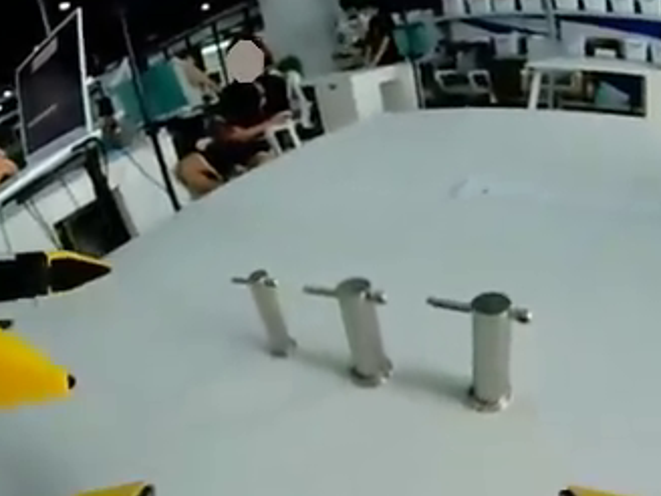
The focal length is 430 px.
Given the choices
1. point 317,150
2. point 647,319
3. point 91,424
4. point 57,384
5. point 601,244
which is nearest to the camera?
point 57,384

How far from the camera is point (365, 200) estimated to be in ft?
1.756

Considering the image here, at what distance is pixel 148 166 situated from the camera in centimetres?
201.6

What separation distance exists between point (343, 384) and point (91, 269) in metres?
0.169

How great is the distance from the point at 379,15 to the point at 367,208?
3.807 metres

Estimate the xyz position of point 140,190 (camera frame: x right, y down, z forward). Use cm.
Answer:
(-96.4, -31.4, 202.1)

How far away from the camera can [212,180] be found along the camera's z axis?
2.207 meters

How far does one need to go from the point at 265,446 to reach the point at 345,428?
0.047 m

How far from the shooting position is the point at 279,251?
17.77 inches

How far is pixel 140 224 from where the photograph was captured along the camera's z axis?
6.744 ft

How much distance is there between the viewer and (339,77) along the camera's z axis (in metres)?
3.325

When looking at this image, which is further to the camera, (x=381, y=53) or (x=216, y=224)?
(x=381, y=53)

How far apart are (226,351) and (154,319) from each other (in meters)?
0.115

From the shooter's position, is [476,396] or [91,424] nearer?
[476,396]

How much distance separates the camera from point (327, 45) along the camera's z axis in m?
5.283

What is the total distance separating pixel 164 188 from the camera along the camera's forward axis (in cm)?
207.9

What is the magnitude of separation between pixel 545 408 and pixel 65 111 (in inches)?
33.11

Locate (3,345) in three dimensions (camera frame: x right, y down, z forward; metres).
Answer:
(-0.136, 0.035, 0.135)

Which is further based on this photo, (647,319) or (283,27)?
(283,27)

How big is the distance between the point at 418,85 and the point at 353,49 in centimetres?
129.4

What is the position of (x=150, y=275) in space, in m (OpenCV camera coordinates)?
(-0.215, 0.028, 0.478)

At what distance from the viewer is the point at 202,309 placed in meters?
0.376

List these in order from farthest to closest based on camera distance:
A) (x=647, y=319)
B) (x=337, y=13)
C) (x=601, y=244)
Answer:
(x=337, y=13)
(x=601, y=244)
(x=647, y=319)
